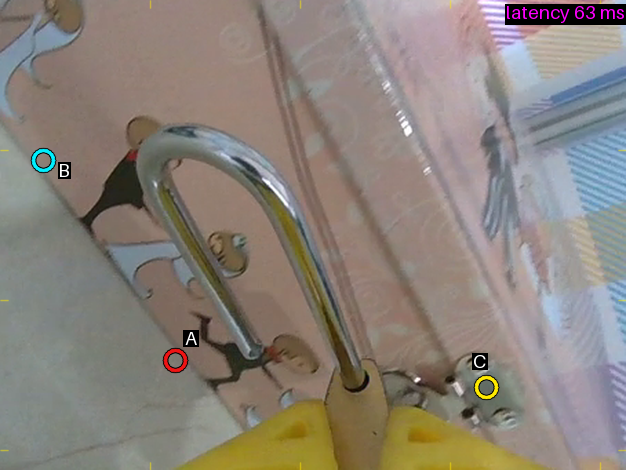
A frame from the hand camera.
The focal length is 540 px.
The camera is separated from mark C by 0.115 m.
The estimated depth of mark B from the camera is 0.126 m.
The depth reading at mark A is 0.146 m.
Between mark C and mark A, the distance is 0.080 m.
